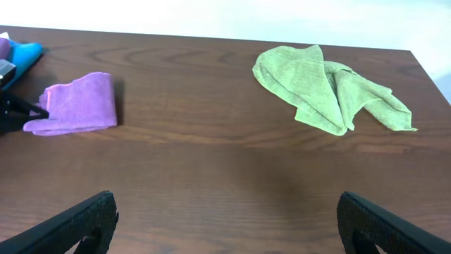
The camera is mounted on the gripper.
Prompt: What is the depth gap between the gripper fingertips and the green cloth at <317, 84>, along the approach direction only?
(1) 40.2 cm (2) 9.9 cm (3) 20.0 cm
Response: 1

Prompt: Is the green cloth at <317, 84> found on the right side of the jaws from the camera's view?
(1) Yes (2) No
Response: 1

